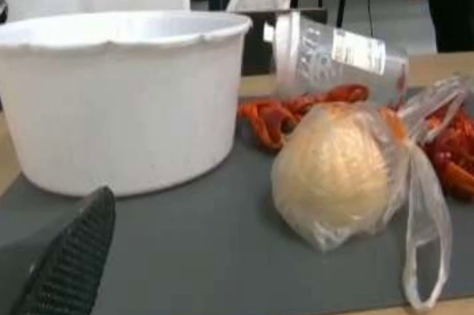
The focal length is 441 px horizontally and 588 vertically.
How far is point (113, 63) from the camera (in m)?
0.315
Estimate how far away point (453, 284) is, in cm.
26.0
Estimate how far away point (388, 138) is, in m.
0.308
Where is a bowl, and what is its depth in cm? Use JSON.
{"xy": [113, 98], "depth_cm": 32.5}
